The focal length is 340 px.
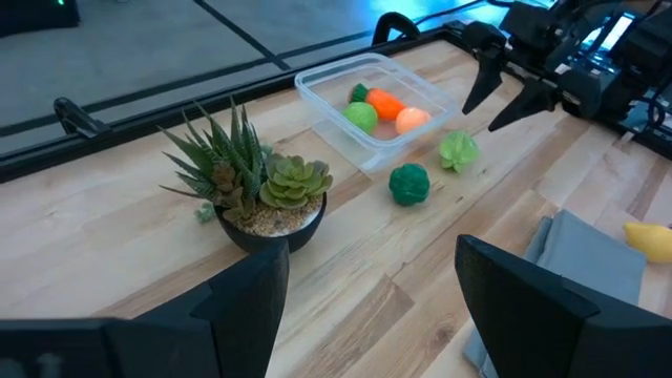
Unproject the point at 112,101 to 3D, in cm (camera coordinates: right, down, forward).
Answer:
(-119.9, -48.4, 178.5)

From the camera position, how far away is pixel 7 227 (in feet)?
1.028

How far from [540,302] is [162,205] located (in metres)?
0.367

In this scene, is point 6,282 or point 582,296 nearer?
point 582,296

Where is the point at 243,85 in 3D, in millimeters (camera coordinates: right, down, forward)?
(-141, -157, 497)

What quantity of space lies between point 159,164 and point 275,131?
0.149 metres

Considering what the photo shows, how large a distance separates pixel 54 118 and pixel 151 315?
6.945 feet

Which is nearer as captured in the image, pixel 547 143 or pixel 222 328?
pixel 222 328

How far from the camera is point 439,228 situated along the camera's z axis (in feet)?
1.292

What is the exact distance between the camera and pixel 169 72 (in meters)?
2.052

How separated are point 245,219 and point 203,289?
22.0 cm

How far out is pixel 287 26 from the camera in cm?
271.9

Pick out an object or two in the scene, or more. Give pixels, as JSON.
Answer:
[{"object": "tupperware", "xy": [347, 89]}]

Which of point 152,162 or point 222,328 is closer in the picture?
point 222,328

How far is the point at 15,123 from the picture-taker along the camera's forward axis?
5.197ft

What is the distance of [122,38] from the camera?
222.5 cm

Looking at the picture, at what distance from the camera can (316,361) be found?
0.278m

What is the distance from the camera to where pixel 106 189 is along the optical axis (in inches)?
14.07
